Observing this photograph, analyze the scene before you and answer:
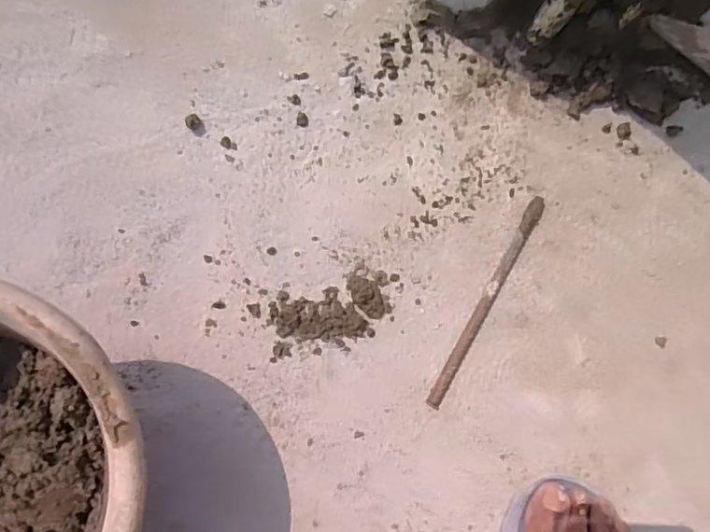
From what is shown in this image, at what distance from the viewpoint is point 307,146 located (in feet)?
1.556

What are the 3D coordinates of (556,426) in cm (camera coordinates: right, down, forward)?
(17.0, 13.6, 46.6)

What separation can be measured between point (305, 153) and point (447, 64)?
0.501ft

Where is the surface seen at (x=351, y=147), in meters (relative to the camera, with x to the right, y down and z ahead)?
(-0.003, -0.103, 0.478)

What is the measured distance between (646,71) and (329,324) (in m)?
0.366

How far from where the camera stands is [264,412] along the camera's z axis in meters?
0.446

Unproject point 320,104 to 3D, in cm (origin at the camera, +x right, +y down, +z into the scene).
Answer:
(-3.0, -14.1, 47.8)

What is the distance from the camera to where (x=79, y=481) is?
0.331m

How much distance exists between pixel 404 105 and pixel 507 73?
0.100m

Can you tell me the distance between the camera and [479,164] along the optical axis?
0.486 m

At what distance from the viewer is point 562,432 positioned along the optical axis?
1.532 ft

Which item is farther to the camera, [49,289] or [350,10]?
[350,10]

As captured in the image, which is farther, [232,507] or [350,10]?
[350,10]

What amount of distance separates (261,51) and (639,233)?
1.220 ft

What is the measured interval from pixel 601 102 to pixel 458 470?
0.348 metres

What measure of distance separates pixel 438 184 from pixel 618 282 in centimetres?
18.1

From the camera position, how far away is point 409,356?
0.463 metres

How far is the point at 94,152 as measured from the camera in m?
0.457

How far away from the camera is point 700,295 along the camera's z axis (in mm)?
487

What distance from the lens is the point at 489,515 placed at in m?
0.454
